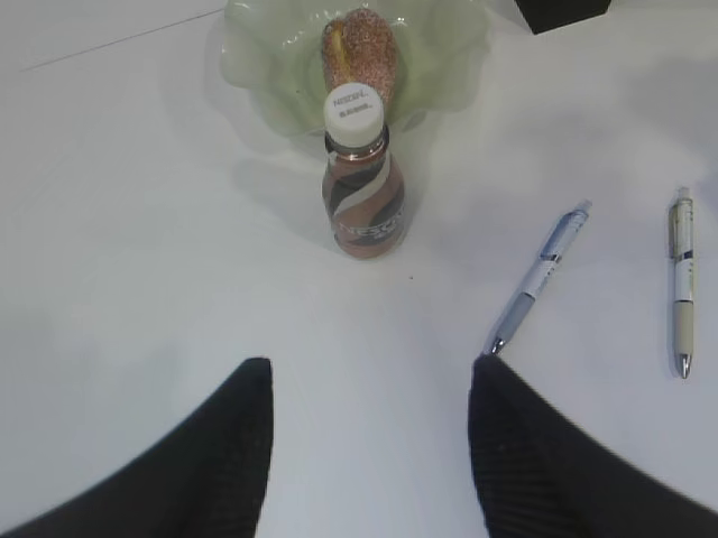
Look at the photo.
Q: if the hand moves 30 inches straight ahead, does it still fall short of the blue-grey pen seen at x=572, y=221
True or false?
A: false
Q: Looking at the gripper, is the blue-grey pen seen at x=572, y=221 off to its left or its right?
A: Horizontally, the blue-grey pen seen at x=572, y=221 is offset from the gripper to the right.
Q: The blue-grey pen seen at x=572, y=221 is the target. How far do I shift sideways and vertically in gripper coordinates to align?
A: To line the gripper up with the blue-grey pen seen at x=572, y=221 in its own frame, it should move 6.3 inches to the right and 2.3 inches down.
